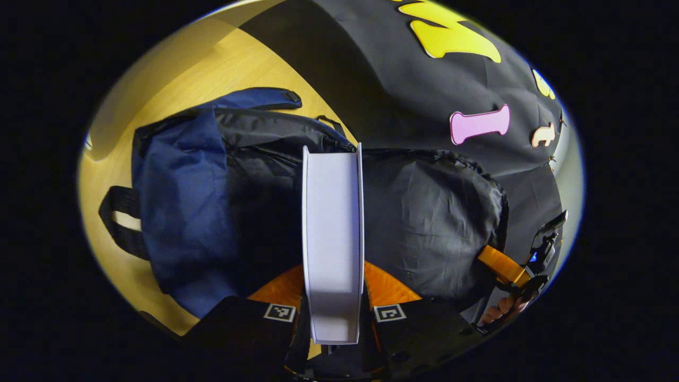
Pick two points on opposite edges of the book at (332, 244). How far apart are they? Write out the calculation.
Actual span: about 3.9 cm
Opposite edges: (302, 245), (364, 244)
Apparent span = sqrt((364 - 302)^2 + (245 - 244)^2) = 62 px
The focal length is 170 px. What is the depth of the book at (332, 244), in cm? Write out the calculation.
Depth = focal length * actual span / apparent span = 170 * 3.9 / 62 = 10.7 cm
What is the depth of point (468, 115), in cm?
36.1
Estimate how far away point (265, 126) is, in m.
0.163
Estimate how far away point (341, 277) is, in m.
0.096
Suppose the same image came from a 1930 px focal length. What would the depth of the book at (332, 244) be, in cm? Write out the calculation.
Depth = focal length * actual span / apparent span = 1930 * 3.9 / 62 = 121.4 cm
